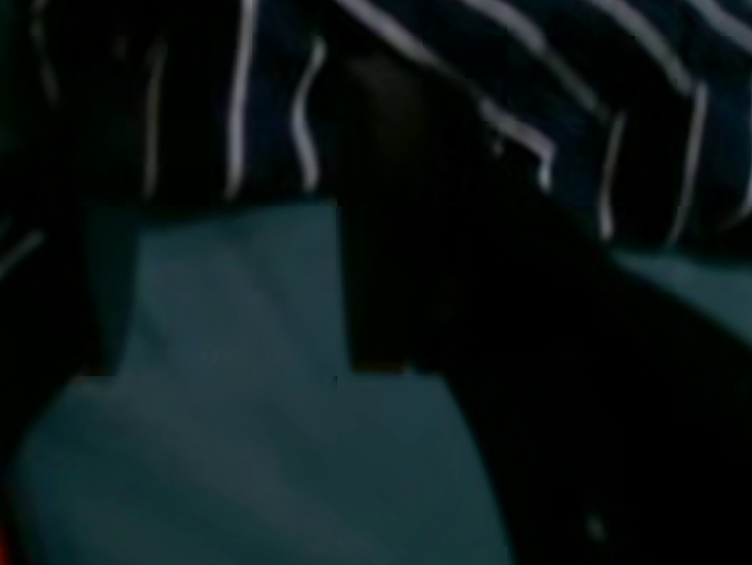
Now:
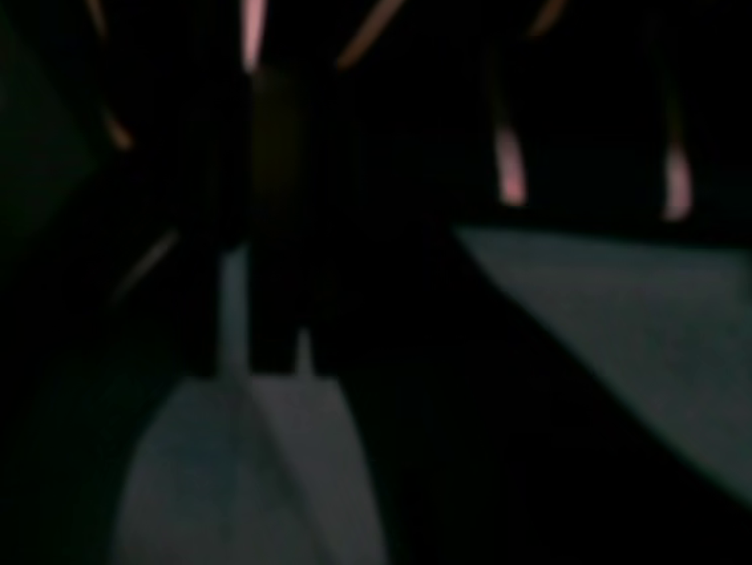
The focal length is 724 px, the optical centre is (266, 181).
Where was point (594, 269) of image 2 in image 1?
[308, 221]
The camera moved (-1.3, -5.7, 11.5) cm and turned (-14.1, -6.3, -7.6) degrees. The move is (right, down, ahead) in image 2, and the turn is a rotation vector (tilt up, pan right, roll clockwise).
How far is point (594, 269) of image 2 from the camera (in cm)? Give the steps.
Match in image 1: (308, 221)
Lens distortion: small
Corrected for the turn = (308, 221) rotated by (14.1, 6.3, 7.6) degrees = (396, 52)
Shift in y = 52 − 269 = -217 px
Pixels from centre = 52 − 181 = -129 px
Depth = (focal length × move down − pixels from centre × move ahead) / shift = (724 × (-5.7) − (-129) × 11.5) / (-217) = (-4126.8 − (-1483.5)) / (-217) = -2643.3 / (-217) = 12.2 cm
